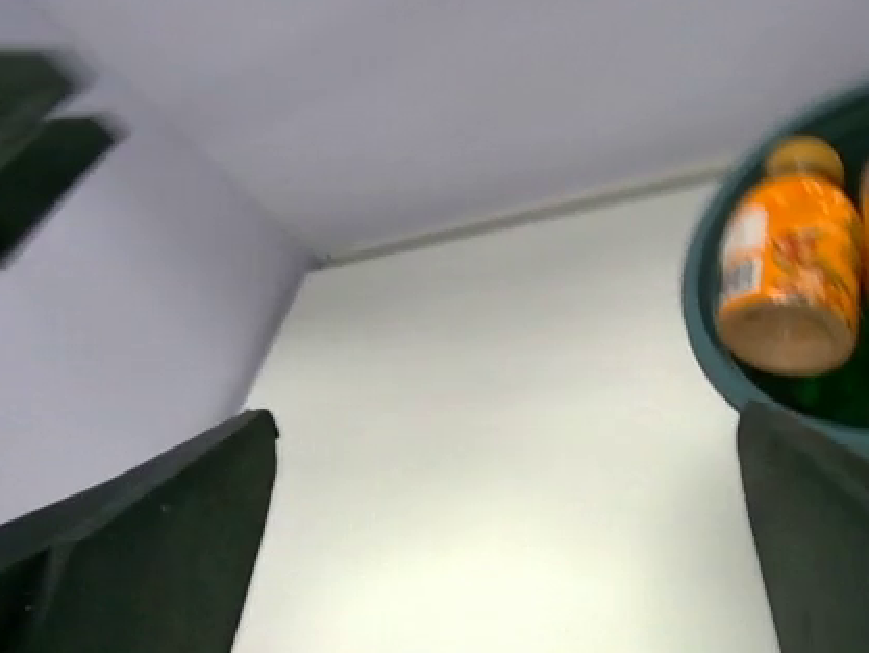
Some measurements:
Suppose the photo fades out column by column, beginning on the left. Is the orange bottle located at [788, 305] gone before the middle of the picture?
no
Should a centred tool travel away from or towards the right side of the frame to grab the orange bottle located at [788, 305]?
towards
